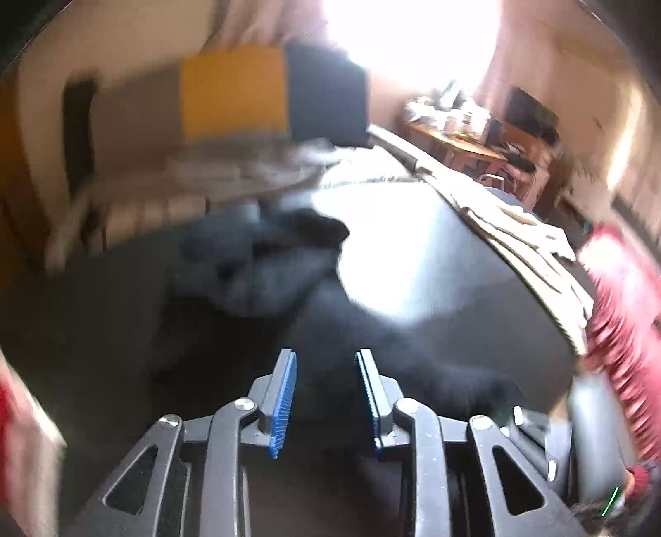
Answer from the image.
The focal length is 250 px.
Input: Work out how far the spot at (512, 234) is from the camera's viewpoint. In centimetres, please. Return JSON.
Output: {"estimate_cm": 45.9}
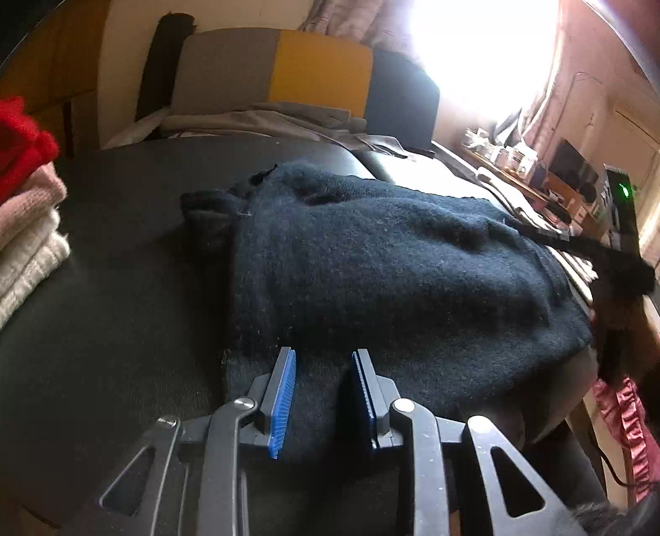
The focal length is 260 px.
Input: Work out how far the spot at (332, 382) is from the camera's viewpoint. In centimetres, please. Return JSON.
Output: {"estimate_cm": 11.0}
